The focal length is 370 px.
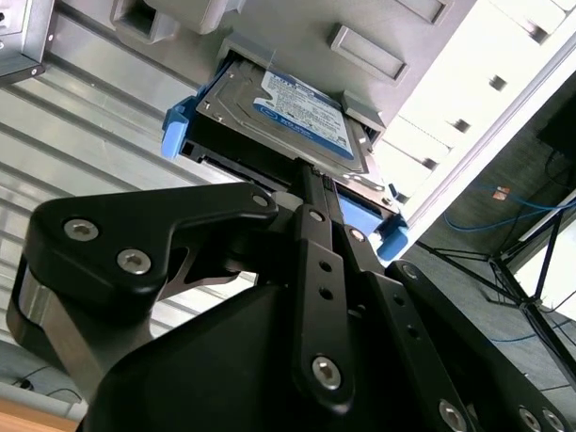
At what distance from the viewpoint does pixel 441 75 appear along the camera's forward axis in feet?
0.94

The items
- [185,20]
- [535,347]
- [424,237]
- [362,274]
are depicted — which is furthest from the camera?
[535,347]

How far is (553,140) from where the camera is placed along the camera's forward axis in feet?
3.59

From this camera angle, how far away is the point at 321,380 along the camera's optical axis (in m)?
0.06

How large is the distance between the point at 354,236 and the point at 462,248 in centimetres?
142.8

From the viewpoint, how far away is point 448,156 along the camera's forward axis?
1.053ft

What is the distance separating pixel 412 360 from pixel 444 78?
27.0cm

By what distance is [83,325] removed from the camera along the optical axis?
67mm

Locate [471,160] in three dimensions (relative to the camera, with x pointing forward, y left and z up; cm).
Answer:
(32.3, -15.9, 4.8)

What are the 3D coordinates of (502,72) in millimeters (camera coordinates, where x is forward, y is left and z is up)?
(283, -164, 110)

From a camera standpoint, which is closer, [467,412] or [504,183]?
[467,412]

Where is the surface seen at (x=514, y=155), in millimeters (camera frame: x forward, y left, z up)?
(1193, -729, 194)

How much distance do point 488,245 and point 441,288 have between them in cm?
24.4

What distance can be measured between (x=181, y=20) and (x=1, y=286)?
42.3 cm

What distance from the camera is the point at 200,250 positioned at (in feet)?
0.33

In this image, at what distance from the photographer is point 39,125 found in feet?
1.03

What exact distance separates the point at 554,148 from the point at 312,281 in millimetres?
1279

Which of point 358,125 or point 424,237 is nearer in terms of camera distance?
point 358,125

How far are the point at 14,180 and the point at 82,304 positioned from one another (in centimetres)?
35.4

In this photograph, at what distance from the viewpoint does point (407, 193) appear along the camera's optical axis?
341mm

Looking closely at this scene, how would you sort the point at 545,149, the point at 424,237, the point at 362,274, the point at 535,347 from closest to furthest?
the point at 362,274, the point at 545,149, the point at 424,237, the point at 535,347

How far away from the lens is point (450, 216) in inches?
52.17

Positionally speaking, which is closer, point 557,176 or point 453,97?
point 453,97
